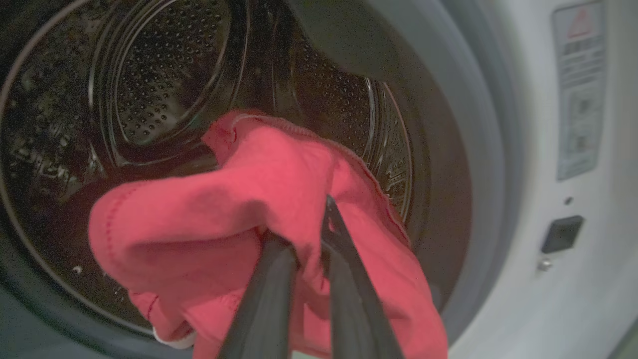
Question: Which of the spot at pixel x=458, y=48 and the spot at pixel x=469, y=219 is at the front, depth-wise?
Answer: The spot at pixel x=458, y=48.

Question: From where this photo was taken, how far away is the spot at pixel x=583, y=276? Roughly is fine. Spell it out.
Answer: Thirteen centimetres.

Question: Compare the depth of the spot at pixel x=437, y=253 and the spot at pixel x=483, y=120; which is closer to the camera?
Answer: The spot at pixel x=483, y=120.

Question: depth from camera for the spot at pixel x=523, y=202
Roughly is fine. Spell it out.
Answer: Eleven centimetres.

